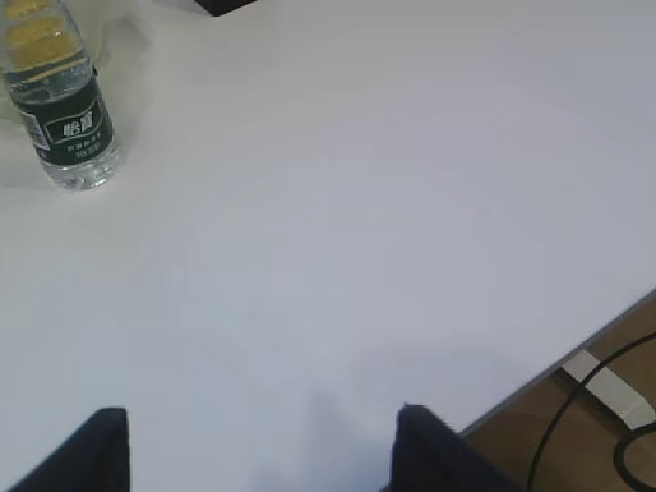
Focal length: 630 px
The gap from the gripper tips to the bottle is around 35.0 cm.
